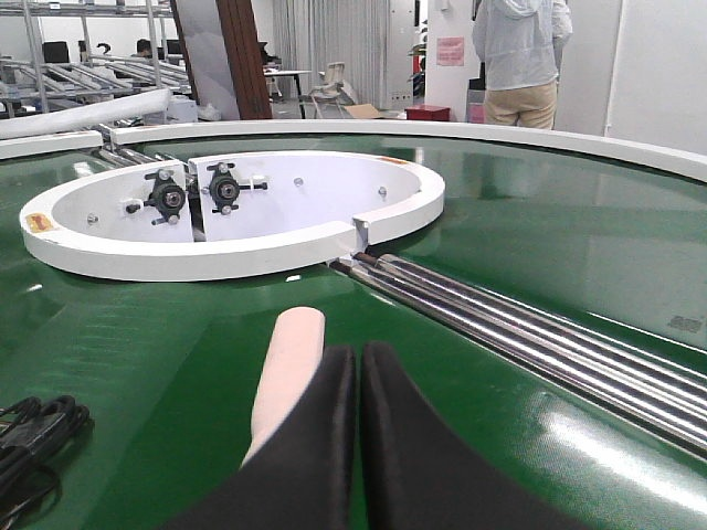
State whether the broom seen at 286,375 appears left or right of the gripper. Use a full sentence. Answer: From the hand's current position, the broom seen at 286,375 is to the left.
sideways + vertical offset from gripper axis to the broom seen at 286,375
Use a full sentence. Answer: The alignment correction needed for the broom seen at 286,375 in the end effector's frame is 3.9 cm left and 12.7 cm down.
